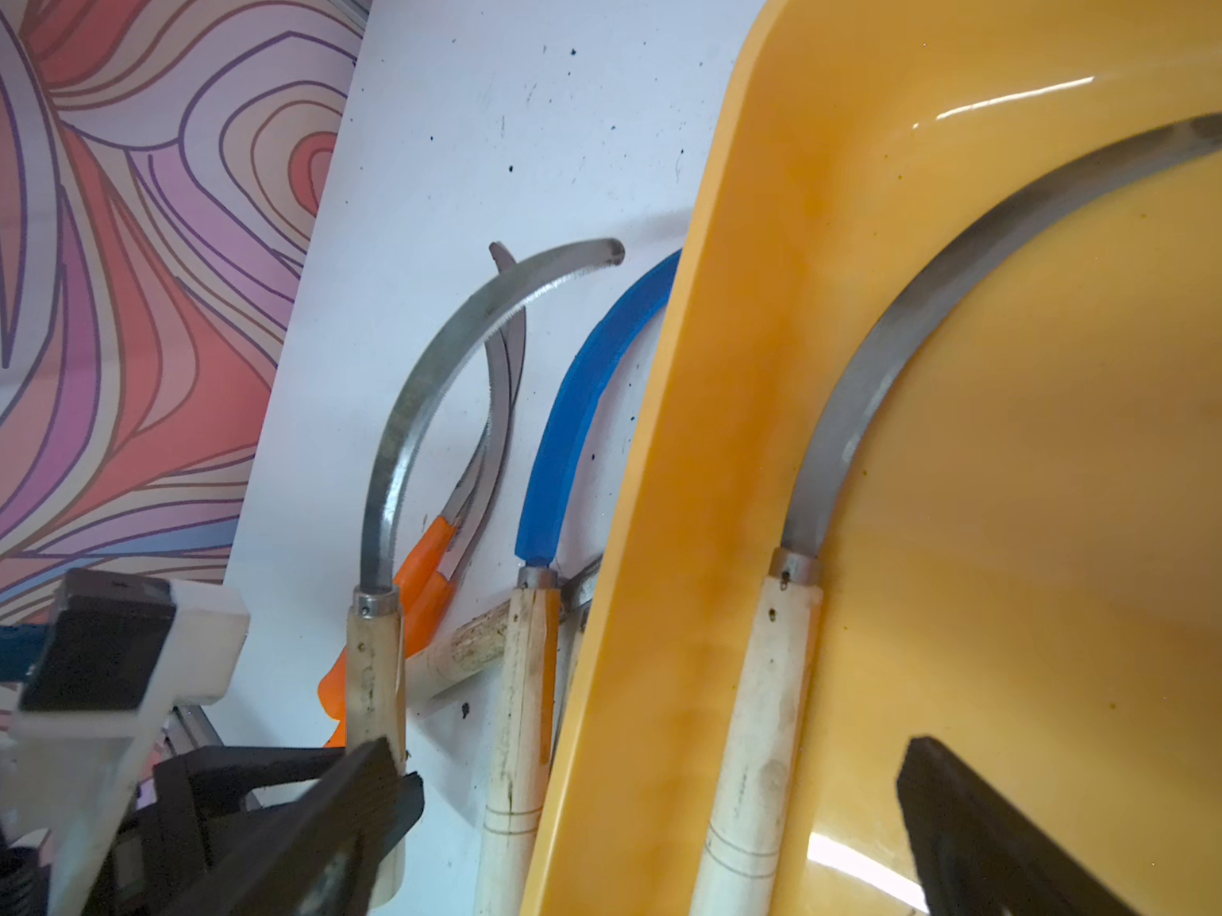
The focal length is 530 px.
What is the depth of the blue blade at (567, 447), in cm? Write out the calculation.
Physical span ≈ 13.5 cm
Edges: (519, 557), (644, 275)
Span in the image = sqrt((644 - 519)^2 + (557 - 275)^2) = 308 px
Distance = focal length * physical span / span in the image = 530 * 13.5 / 308 = 23.2 cm
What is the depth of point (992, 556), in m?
0.157
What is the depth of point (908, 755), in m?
0.093
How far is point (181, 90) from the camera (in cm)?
49.4
